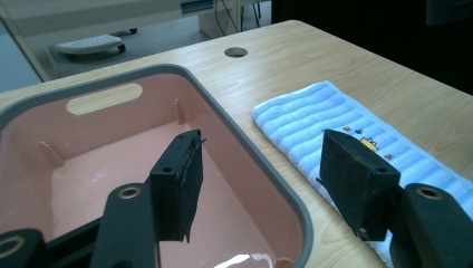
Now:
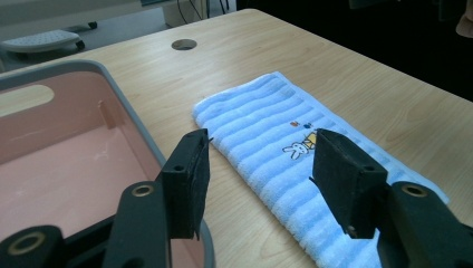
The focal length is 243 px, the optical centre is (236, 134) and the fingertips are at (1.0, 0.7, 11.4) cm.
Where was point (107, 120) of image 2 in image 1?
[179, 116]
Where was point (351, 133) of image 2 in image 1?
[402, 140]
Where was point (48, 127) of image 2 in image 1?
[132, 120]
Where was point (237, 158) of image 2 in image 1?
[297, 155]
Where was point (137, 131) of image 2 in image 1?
[225, 125]
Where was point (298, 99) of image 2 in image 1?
[348, 107]
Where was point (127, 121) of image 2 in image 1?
[207, 117]
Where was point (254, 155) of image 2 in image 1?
[313, 154]
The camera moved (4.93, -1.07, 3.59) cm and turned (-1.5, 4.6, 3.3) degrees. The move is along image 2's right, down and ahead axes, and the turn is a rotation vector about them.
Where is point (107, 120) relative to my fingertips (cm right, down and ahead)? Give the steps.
In image 1: (179, 116)
Lens distortion: small
Without the rotation = (179, 116) rotated by (1.5, -4.6, -3.3) degrees = (157, 113)
Shift in x = 157 - 107 = 50 px
Pixels from centre = 157 - 236 = -79 px
Depth = (focal length * move right - pixels from centre * move ahead) / shift = (243 * 4.93 - (-79) * 3.59) / 50 = (1197.99 - (-283.61)) / 50 = 1481.6 / 50 = 29.6 cm
Right of the camera ≈ -15.9 cm
Down from the camera ≈ -1.7 cm
From the fingertips = (right, down, depth) - fingertips = (-15.9, -1.7, 29.6) - (1.0, 0.7, 11.4) = (-16.9, -2.4, 18.2) cm
Between the fingers? no
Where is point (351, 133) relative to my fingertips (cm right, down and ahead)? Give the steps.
In image 1: (402, 140)
Lens distortion: small
Without the rotation = (402, 140) rotated by (1.5, -4.6, -3.3) degrees = (375, 125)
Shift in x = 375 - 351 = 24 px
Pixels from centre = 375 - 236 = 139 px
Depth = (focal length * move right - pixels from centre * move ahead) / shift = (243 * 4.93 - 139 * 3.59) / 24 = (1197.99 - 499.01) / 24 = 698.98 / 24 = 29.1 cm
Right of the camera = (x - centre x) * depth / focal length = (351 - 236) * 29.1 / 243 = 13.8 cm
Down from the camera = (y - centre y) * depth / focal length = (133 - 134) * 29.1 / 243 = -0.1 cm
From the fingertips = (right, down, depth) - fingertips = (13.8, -0.1, 29.1) - (1.0, 0.7, 11.4) = (12.8, -0.8, 17.7) cm
Between the fingers? no
